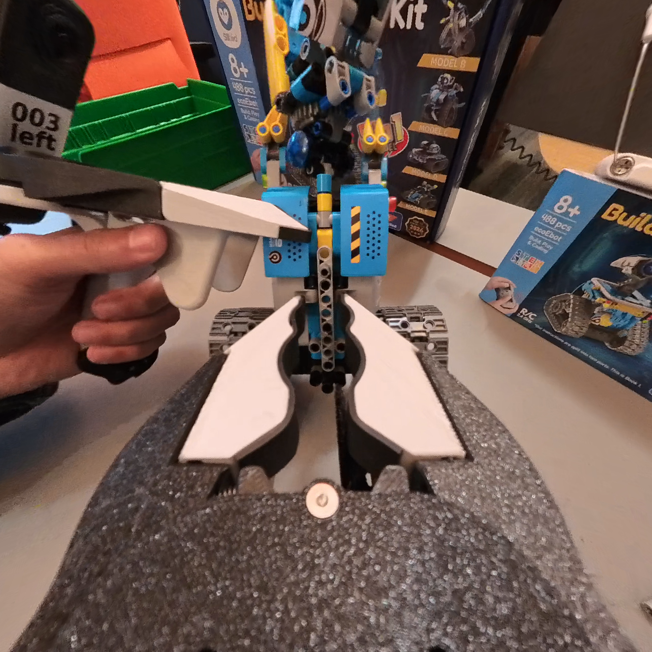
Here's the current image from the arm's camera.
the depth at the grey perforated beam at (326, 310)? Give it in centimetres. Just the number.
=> 15.2
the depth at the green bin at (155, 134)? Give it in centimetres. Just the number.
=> 35.1
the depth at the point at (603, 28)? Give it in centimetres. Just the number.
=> 18.8
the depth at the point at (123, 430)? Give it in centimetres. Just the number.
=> 22.0
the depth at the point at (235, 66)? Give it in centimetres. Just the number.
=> 33.7
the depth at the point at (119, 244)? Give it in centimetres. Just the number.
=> 12.5
